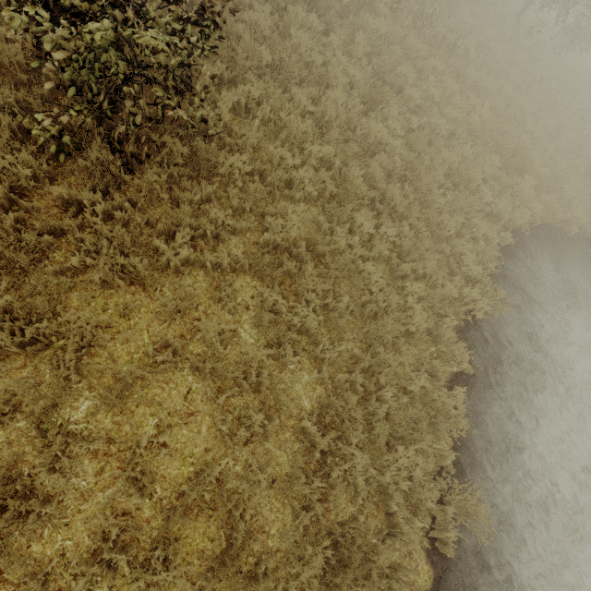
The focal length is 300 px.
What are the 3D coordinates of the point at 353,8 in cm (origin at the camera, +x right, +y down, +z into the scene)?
(181, -899, 927)

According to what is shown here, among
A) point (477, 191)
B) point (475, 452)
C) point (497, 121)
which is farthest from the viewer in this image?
point (497, 121)

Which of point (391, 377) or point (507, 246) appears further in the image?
point (507, 246)

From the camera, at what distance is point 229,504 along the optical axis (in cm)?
331

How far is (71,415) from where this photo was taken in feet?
10.4

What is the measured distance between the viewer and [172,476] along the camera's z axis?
131 inches

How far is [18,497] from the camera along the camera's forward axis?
105 inches

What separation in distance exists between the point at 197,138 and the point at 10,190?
2.56 metres

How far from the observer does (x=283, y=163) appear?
5.34 meters

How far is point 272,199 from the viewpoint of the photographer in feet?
18.0

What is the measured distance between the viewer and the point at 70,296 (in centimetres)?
359

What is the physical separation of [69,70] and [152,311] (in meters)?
2.60

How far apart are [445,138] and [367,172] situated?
4.92m

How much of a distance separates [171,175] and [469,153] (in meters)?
8.23

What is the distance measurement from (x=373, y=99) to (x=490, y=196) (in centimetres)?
410

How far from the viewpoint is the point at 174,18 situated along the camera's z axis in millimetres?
3400

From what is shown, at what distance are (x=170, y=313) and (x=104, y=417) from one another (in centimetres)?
133

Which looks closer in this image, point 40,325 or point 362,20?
point 40,325

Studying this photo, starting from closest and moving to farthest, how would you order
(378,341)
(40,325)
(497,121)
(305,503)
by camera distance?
(40,325) < (305,503) < (378,341) < (497,121)

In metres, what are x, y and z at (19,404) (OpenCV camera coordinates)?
(-2.83, 1.13, 3.04)

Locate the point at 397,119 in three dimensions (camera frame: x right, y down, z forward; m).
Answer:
(2.75, -4.73, 7.95)

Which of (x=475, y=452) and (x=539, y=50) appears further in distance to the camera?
(x=539, y=50)

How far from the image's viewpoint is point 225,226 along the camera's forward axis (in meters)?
4.56
